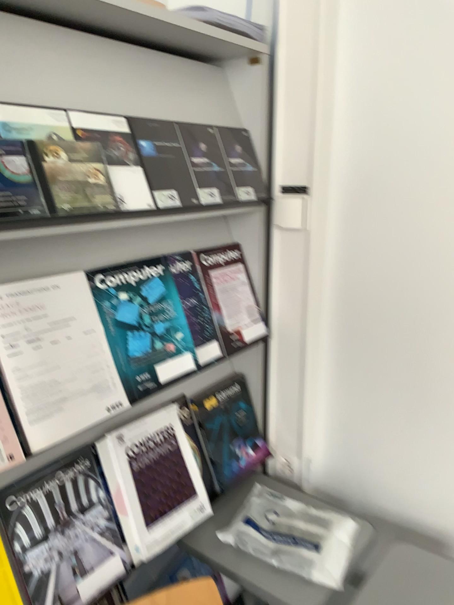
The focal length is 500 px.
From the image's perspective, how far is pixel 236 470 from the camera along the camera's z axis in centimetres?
133

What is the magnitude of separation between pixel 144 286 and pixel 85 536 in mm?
512

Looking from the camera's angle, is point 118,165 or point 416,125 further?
point 416,125

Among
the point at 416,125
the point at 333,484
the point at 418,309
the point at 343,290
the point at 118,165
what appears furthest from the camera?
the point at 333,484

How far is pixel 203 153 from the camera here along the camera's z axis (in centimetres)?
111

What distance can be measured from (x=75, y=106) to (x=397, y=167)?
730 millimetres

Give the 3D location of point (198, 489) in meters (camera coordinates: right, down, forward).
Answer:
(-0.07, 0.46, 1.20)

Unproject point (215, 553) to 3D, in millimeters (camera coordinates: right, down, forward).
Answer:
(-25, 601, 1172)

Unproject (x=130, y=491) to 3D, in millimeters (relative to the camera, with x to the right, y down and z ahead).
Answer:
(-205, 418, 1071)

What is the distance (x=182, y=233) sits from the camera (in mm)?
1213

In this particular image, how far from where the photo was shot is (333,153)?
125 cm

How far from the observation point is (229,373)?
142cm

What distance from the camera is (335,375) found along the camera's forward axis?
1382 mm

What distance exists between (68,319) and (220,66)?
0.75 meters

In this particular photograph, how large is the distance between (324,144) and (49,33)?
65cm

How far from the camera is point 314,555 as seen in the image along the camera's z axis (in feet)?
3.63

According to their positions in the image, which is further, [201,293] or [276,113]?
[276,113]

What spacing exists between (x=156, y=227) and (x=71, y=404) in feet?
1.51

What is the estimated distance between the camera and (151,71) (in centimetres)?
107

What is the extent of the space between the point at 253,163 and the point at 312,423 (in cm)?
72

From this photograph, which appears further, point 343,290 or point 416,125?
point 343,290

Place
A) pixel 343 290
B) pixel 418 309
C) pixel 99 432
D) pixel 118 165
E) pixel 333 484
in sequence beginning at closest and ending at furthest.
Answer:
pixel 118 165 < pixel 99 432 < pixel 418 309 < pixel 343 290 < pixel 333 484

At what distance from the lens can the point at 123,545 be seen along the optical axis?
105cm
